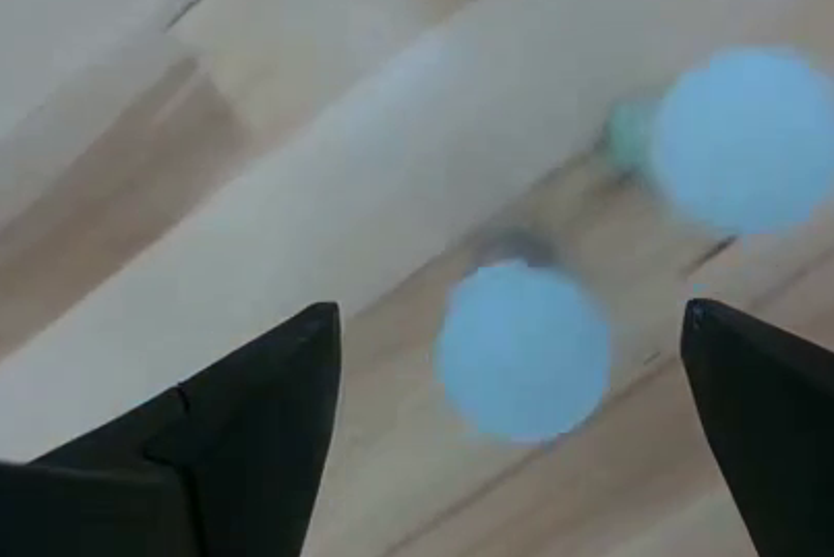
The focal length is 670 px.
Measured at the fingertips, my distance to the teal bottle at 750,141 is five centimetres.
